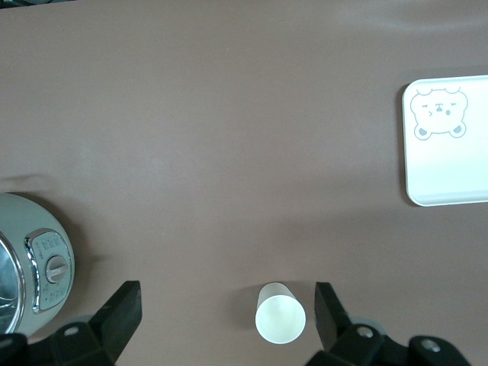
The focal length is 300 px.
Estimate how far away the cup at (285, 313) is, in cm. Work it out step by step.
Actual size ≈ 7.1 cm
Endpoints: (256, 313), (304, 313)
Size in the image = 304 - 256 = 48 px
Distance = focal length · actual size / size in the image = 300 · 7.1 / 48 = 44.4 cm
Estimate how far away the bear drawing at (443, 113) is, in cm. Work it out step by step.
Actual size ≈ 8.8 cm
Endpoints: (414, 115), (463, 112)
Size in the image = √((463 - 414)² + (115 - 112)²) = 49 px
Distance = focal length · actual size / size in the image = 300 · 8.8 / 49 = 53.9 cm
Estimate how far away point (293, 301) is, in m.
0.442
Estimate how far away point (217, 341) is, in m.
0.535
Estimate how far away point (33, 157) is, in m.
0.518
